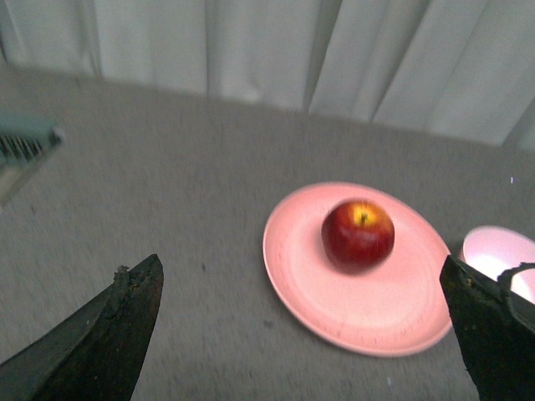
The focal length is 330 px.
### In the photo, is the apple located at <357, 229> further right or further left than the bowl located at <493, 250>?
Left

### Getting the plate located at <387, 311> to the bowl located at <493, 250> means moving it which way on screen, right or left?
Right

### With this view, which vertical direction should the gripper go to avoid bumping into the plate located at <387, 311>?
Up

